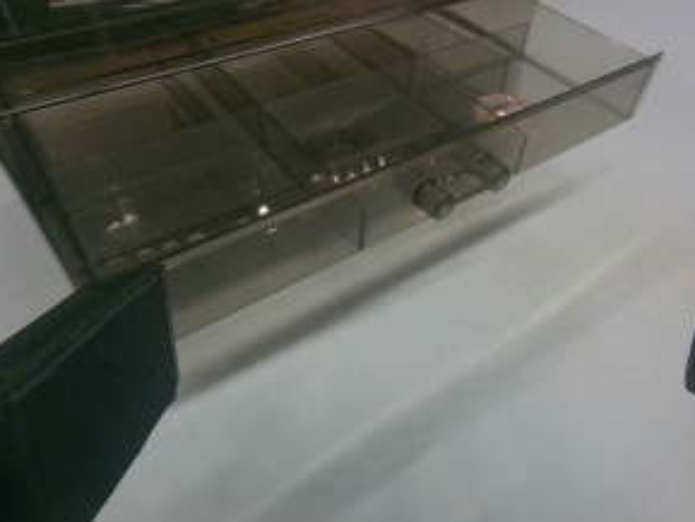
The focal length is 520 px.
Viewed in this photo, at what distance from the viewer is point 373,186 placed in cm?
15.0

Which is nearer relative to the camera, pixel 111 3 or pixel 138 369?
pixel 138 369

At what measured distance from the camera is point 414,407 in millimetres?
206

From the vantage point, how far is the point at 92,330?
0.069 m

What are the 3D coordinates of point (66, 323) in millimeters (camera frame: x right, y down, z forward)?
(-37, 8, 71)

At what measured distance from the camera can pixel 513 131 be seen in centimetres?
17.4

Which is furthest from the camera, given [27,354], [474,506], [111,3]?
[111,3]

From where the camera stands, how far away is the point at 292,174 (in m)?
0.226

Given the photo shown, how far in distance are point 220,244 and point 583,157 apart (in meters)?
0.271

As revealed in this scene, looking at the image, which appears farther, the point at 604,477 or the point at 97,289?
the point at 604,477

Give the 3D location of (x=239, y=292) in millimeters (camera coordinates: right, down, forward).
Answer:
(-30, 9, 148)

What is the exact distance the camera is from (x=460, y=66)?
0.805 feet

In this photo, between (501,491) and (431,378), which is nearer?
(501,491)

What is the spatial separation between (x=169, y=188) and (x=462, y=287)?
0.449 feet

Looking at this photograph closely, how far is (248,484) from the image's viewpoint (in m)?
0.187

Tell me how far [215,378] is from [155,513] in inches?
2.11

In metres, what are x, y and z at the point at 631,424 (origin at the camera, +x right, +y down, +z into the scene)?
(0.113, 0.065, 0.198)

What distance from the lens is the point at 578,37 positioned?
0.225 m

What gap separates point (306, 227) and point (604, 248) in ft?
0.621

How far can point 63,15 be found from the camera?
0.803 ft

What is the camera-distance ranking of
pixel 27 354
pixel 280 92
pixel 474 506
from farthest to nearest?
1. pixel 280 92
2. pixel 474 506
3. pixel 27 354

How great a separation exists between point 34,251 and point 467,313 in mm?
212

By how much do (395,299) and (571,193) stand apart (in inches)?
5.22
